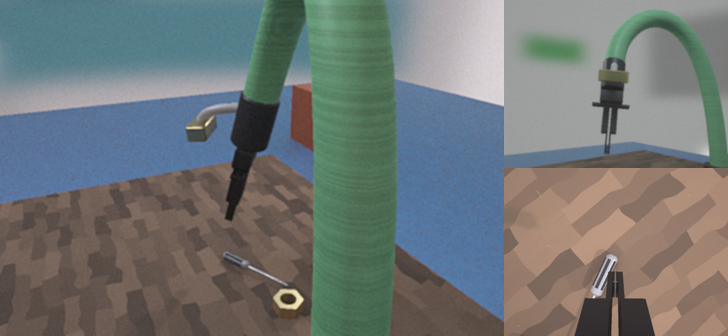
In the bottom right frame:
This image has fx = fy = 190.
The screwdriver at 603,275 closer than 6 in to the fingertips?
yes

